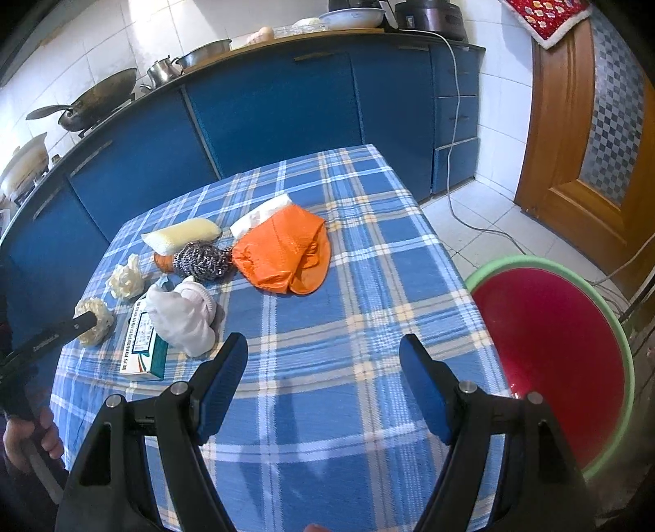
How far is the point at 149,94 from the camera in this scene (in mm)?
360

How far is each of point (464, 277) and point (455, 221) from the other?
32.6 centimetres

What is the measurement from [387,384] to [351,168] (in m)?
0.295

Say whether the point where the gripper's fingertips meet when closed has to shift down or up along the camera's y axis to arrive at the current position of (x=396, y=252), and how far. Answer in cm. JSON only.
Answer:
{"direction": "up", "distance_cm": 5.3}

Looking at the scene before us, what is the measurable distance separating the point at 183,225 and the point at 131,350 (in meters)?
0.157

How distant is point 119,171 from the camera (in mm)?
436

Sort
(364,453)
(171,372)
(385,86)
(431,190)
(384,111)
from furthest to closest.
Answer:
1. (431,190)
2. (384,111)
3. (385,86)
4. (171,372)
5. (364,453)

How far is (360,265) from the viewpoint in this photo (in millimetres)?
216

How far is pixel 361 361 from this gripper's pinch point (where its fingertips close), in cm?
4.6

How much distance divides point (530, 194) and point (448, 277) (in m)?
1.188

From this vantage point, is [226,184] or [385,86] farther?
[385,86]

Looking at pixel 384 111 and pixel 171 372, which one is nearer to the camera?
pixel 171 372

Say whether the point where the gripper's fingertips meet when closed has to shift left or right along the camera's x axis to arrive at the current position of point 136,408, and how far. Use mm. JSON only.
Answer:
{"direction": "left", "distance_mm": 67}

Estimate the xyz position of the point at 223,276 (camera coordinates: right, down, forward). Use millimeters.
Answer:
(-105, 6, 245)

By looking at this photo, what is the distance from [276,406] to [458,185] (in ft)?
4.526

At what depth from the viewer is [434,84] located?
2.327 feet

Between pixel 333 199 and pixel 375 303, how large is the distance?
0.156m

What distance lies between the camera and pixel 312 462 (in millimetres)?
120

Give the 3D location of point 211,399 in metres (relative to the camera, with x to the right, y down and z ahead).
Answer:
(-0.038, 0.043, 0.070)

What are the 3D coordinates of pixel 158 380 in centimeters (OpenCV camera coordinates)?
(-15.1, 10.0, 17.5)

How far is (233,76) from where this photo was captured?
0.447 meters

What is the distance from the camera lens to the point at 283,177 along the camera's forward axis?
36.7 cm

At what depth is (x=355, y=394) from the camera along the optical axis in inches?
5.71

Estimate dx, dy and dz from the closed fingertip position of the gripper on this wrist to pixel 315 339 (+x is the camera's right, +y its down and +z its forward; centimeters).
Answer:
(-0.8, 1.4, 4.9)

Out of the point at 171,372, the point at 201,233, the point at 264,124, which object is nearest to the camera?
the point at 171,372

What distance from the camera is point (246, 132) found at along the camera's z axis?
0.564 meters
